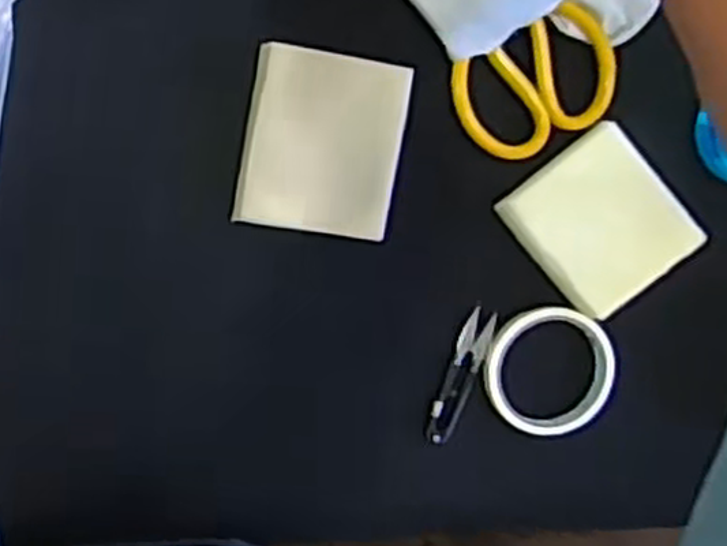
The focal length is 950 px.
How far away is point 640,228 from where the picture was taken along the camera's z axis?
0.714 meters

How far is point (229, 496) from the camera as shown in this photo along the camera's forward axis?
2.253ft

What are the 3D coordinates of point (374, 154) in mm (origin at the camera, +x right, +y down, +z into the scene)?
(4, -80, 652)

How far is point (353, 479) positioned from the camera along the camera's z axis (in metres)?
0.695

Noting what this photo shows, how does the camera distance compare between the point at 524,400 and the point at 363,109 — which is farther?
the point at 524,400

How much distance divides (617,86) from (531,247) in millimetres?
122

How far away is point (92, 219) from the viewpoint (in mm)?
676

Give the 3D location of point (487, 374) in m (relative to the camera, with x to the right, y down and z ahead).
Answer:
(0.084, 0.072, 0.705)

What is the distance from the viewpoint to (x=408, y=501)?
692 millimetres

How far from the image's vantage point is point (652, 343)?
26.53 inches

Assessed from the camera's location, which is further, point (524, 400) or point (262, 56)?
point (524, 400)

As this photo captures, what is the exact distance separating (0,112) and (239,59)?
0.186 meters

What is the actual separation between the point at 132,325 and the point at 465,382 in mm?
244

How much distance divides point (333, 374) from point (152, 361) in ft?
0.436

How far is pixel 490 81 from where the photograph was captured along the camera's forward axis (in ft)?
2.234

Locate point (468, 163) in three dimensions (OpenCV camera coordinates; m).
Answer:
(0.069, -0.077, 0.688)

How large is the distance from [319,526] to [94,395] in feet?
0.622

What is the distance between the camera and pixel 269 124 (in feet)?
2.082

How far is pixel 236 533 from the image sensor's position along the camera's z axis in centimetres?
68.6

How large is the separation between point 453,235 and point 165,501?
282 mm
